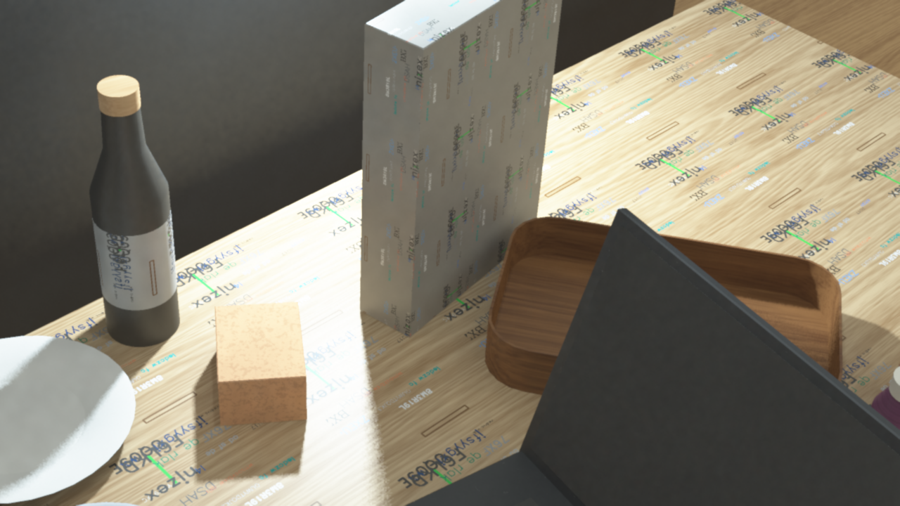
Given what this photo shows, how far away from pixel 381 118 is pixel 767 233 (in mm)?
437

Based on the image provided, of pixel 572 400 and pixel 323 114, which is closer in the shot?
pixel 572 400

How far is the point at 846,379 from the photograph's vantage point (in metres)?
1.176

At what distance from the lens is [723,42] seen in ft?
5.260

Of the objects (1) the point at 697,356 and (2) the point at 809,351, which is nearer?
(1) the point at 697,356

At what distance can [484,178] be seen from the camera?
1177mm

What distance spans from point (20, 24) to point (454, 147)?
0.348m

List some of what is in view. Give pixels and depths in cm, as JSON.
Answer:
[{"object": "box", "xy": [449, 146], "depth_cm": 110.5}]

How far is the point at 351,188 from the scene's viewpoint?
1.347 metres

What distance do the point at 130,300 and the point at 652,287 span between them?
42.6 centimetres

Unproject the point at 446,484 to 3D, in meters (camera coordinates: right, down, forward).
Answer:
(-0.002, 0.173, 1.061)

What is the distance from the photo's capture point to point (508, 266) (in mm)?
1229

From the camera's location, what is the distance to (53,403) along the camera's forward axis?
1.100 metres

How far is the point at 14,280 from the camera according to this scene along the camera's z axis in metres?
1.219

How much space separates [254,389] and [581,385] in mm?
249

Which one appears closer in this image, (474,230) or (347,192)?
(474,230)

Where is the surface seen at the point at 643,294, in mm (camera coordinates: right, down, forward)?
(131, 28, 966)

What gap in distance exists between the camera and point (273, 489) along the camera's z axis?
104.9 cm
